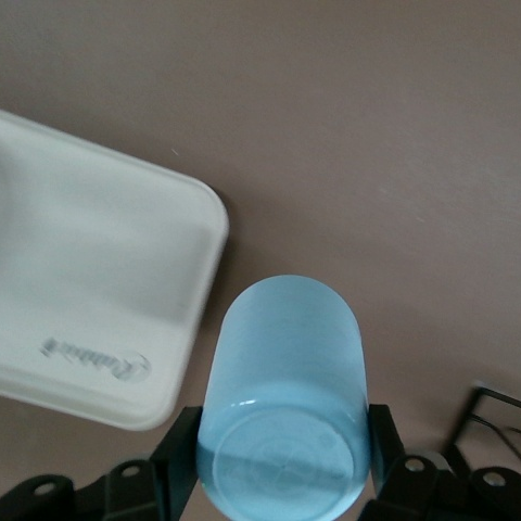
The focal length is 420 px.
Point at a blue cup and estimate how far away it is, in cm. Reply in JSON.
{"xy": [283, 447], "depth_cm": 13.1}
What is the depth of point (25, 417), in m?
0.361
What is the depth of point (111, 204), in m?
0.325
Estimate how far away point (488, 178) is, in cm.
33.6
